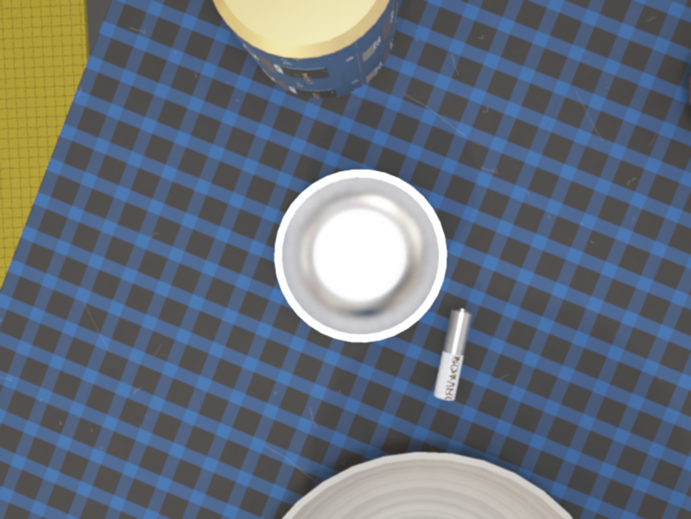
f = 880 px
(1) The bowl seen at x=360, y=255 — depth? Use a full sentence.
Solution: From where the picture was taken, the bowl seen at x=360, y=255 is about 440mm away.
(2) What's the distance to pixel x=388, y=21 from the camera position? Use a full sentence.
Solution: As far as I can tell, pixel x=388, y=21 is 363mm from the camera.
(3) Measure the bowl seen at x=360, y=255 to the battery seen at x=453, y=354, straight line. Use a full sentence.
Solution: The Euclidean distance from the bowl seen at x=360, y=255 to the battery seen at x=453, y=354 measures 66mm.
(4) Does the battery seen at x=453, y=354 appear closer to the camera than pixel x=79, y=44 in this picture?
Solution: Yes
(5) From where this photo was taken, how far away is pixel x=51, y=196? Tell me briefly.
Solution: The camera is separated from pixel x=51, y=196 by 451mm.
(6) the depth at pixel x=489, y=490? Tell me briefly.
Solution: In camera coordinates, pixel x=489, y=490 has a depth of 422mm.
